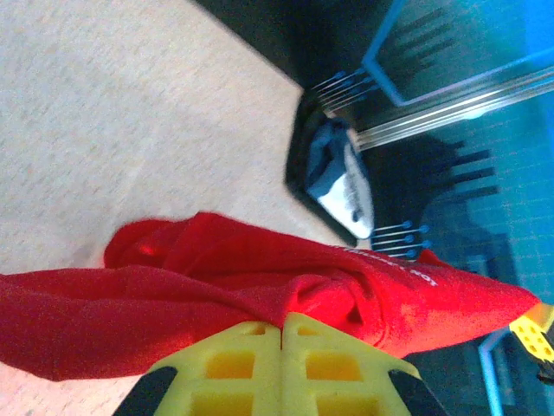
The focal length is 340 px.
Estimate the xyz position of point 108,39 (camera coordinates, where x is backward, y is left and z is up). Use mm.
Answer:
(-373, 189, 188)

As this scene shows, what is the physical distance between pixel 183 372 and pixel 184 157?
391 millimetres

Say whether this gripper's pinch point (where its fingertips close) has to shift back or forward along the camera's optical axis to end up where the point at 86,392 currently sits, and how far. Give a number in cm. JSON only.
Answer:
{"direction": "forward", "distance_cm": 19.3}

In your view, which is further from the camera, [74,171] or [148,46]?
[148,46]

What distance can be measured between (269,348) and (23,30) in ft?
1.249

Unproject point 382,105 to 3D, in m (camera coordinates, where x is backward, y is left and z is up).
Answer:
(-0.808, -0.253, 0.246)

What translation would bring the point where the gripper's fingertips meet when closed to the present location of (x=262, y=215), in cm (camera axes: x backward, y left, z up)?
(-43.9, 2.4, 2.2)

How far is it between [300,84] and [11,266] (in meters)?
0.602

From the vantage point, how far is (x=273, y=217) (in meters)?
0.554

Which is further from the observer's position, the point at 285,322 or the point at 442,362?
the point at 442,362

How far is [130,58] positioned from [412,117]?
2.279 ft

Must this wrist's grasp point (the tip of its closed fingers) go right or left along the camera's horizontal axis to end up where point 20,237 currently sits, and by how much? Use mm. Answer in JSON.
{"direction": "left", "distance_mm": 211}

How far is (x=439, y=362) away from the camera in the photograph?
74.2cm

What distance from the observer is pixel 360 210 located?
0.694 m

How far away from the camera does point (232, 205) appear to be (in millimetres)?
481

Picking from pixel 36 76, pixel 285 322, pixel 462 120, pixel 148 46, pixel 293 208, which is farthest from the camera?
pixel 462 120

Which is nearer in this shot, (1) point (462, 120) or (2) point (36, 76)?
(2) point (36, 76)

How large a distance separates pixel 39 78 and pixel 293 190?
15.55 inches

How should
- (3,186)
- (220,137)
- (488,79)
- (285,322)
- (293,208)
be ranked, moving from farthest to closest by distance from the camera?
(488,79), (293,208), (220,137), (3,186), (285,322)

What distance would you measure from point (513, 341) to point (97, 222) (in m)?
0.779

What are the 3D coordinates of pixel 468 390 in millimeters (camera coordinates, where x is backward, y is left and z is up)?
(-700, -403, -384)

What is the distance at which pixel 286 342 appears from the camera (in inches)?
2.85

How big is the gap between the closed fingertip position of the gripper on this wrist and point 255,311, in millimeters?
9

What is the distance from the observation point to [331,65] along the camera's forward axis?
661 mm

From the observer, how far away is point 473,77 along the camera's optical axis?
0.720m

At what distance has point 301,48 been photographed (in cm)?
60.9

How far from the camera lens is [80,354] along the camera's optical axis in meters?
0.124
